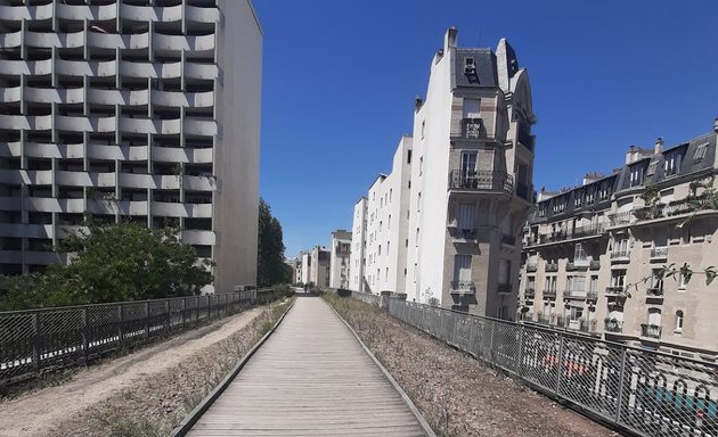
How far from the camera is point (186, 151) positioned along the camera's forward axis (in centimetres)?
3475

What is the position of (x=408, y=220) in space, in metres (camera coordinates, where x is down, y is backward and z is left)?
(0.18, -36.94, -5.11)

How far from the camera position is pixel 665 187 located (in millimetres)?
27203

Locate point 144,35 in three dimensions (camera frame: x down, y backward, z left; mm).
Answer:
(-17763, -34781, 20862)

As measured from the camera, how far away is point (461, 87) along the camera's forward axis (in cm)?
2317

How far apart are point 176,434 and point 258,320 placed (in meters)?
12.6

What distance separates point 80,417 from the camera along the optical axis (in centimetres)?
578

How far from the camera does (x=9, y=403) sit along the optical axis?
662 cm

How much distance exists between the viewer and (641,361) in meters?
5.30

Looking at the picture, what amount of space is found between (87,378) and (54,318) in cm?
166

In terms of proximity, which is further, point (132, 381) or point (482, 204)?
point (482, 204)

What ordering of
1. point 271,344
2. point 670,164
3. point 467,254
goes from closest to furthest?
point 271,344 → point 467,254 → point 670,164

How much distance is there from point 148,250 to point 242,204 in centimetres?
2661

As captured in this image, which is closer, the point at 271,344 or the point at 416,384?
the point at 416,384

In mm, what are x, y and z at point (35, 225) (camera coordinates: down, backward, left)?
(704, -34031, 30700)

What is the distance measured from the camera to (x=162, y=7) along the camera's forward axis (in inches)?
1387

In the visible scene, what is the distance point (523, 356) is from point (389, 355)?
3.54 m

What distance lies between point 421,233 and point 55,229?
34251 millimetres

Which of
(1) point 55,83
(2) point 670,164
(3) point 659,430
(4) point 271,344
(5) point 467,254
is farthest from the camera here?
(1) point 55,83

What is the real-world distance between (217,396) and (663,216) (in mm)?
32684

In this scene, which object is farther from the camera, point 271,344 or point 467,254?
point 467,254

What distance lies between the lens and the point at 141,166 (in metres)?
35.8

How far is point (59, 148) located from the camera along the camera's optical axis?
34469 mm
